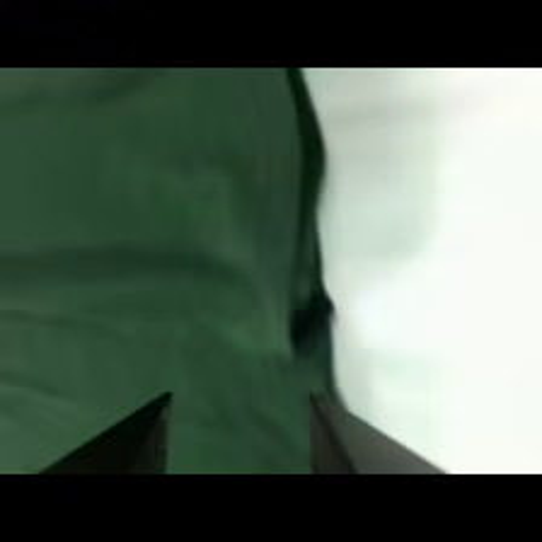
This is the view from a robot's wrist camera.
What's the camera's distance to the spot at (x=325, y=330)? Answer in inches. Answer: 9.6 in
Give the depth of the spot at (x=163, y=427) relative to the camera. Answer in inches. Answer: 7.0 in
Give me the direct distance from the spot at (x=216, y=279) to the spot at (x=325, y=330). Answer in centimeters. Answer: 5.6 cm
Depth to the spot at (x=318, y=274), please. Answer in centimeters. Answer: 23.0 cm
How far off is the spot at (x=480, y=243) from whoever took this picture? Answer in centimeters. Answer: 19.3 cm
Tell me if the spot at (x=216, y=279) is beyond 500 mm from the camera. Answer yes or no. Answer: No
